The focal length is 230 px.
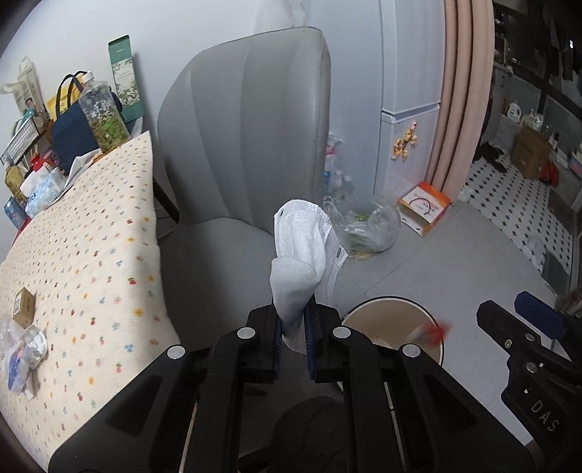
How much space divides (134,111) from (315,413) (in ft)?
3.304

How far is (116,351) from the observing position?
11.3 cm

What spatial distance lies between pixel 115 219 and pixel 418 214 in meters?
1.124

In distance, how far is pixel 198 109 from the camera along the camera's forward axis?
44.3 cm

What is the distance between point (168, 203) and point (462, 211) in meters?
1.582

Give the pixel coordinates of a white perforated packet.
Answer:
(302, 251)

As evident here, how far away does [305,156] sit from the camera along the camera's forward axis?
289 millimetres

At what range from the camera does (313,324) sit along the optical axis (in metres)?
0.085

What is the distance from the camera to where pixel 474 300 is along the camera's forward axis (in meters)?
0.743

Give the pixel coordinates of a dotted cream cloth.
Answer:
(81,236)

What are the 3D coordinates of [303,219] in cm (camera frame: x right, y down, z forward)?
(0.7, -1.0, 13.2)

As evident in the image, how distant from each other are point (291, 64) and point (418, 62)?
25.31 inches

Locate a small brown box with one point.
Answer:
(24, 306)

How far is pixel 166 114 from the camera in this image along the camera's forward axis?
0.440 meters

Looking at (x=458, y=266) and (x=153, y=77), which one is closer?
(x=153, y=77)

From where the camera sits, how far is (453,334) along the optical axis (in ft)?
2.233

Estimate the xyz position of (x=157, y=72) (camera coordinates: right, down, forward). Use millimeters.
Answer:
(-525, -637, 597)

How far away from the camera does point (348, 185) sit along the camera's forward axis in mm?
1025

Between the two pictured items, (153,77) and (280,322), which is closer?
(280,322)

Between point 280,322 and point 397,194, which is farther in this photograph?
point 397,194

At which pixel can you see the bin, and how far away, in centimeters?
(365, 310), 45.2 centimeters
